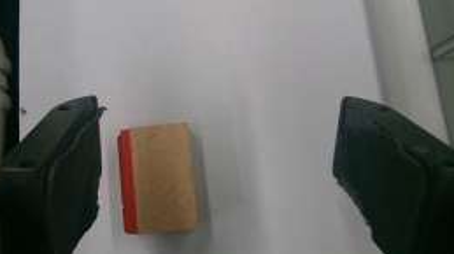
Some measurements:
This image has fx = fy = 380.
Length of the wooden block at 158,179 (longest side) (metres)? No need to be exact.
approximately 0.03m
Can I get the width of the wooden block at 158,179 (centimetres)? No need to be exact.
approximately 2cm
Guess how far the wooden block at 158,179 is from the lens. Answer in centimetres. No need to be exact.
approximately 12cm
